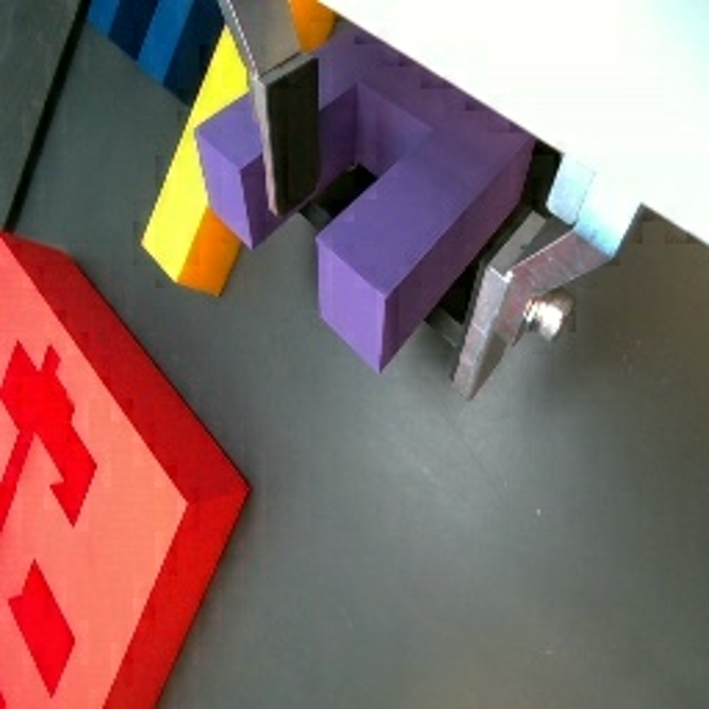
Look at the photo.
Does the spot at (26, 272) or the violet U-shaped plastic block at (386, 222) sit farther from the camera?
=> spot at (26, 272)
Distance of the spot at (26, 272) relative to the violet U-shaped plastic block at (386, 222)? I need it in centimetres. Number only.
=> 27
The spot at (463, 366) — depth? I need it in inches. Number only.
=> 5
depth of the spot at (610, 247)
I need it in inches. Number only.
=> 4
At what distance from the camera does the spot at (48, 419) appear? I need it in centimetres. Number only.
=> 30
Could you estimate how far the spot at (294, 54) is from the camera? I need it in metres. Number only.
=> 0.15
